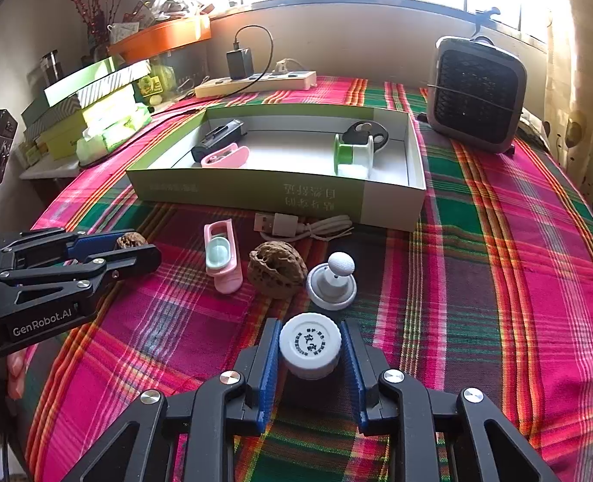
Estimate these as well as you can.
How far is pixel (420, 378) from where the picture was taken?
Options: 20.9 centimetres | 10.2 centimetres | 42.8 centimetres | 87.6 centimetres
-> 10.2 centimetres
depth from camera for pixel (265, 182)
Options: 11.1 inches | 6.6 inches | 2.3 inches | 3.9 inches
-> 6.6 inches
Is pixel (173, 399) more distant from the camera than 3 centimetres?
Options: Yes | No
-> Yes
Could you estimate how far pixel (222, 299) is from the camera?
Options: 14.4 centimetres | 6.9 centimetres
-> 14.4 centimetres
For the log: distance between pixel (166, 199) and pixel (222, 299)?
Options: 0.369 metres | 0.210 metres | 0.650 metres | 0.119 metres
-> 0.119 metres
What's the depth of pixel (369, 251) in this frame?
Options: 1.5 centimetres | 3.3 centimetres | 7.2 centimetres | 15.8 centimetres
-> 15.8 centimetres
